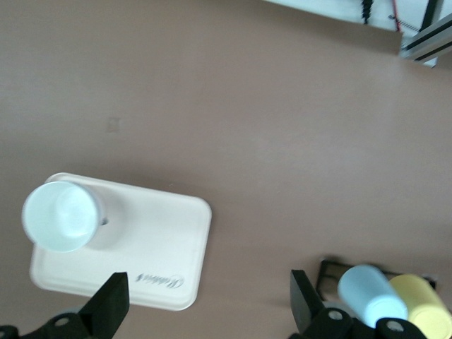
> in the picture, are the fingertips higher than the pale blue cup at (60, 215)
no
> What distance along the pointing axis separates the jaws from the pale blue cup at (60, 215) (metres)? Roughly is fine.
0.33 metres
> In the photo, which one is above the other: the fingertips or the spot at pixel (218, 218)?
the spot at pixel (218, 218)
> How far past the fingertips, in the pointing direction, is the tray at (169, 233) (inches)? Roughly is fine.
14 inches
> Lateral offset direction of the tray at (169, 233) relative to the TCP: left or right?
left
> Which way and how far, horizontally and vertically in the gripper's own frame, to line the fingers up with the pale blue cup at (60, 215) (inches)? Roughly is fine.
left 12 inches, down 2 inches
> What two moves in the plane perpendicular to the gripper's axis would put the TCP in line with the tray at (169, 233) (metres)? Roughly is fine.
left 0.10 metres, down 0.08 metres
